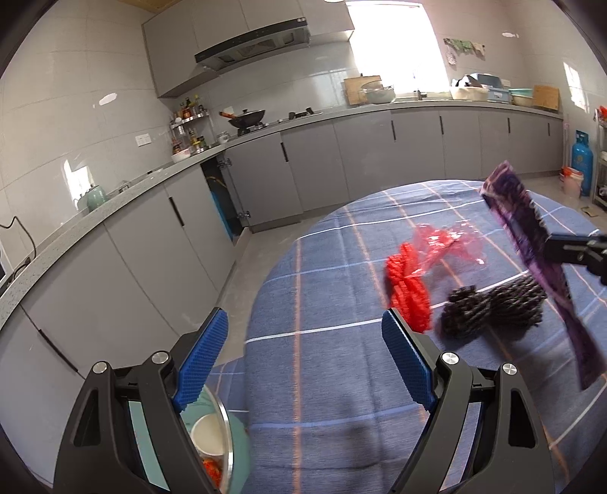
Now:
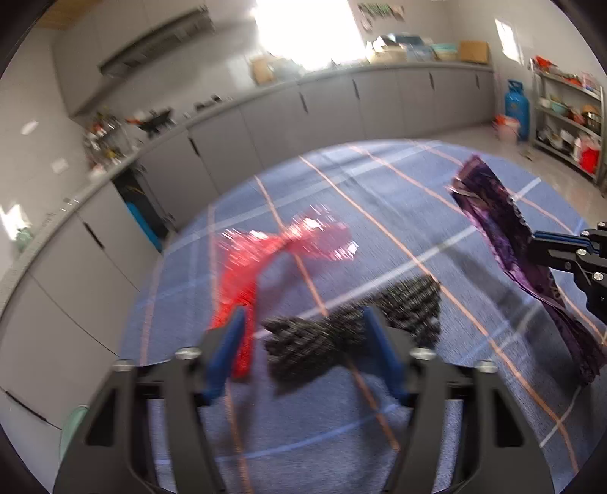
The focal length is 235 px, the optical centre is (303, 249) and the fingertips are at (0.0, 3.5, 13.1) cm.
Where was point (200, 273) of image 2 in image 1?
[352, 258]
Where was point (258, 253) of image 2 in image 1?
[442, 243]
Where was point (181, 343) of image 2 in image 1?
[347, 311]
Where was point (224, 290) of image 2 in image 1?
[413, 266]
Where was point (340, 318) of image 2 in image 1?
[496, 294]
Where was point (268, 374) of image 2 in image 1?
[436, 333]
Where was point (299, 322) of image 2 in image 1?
[475, 293]
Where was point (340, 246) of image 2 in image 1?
[478, 253]
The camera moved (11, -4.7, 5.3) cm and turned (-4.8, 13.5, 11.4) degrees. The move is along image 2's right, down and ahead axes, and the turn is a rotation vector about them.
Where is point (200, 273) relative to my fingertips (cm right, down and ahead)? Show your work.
Match in image 1: (352, 258)
Lens distortion: too large to triangulate
Depth by eye ≈ 25.1 cm
Right of the camera ≈ -11.9 cm
Down from the camera ≈ 2.7 cm
Offset = (right, down, depth) − fingertips = (-11.9, 2.7, 25.1) − (0.0, 3.5, 13.1) = (-11.9, -0.8, 12.0) cm
If I closed now, would that point be between the fingertips? no
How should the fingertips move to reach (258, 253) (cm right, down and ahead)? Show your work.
Match in image 1: (442, 243)
Lens distortion: too large to triangulate
Depth by eye ≈ 16.3 cm
Right of the camera = (x − centre x) × depth ÷ focal length = (258 − 303) × 16.3 ÷ 235 = -3.1 cm
Down from the camera = (y − centre y) × depth ÷ focal length = (253 − 249) × 16.3 ÷ 235 = 0.3 cm
Offset = (right, down, depth) − fingertips = (-3.1, 0.3, 16.3) − (0.0, 3.5, 13.1) = (-3.1, -3.2, 3.2) cm
If I closed now, would that point be between the fingertips? no
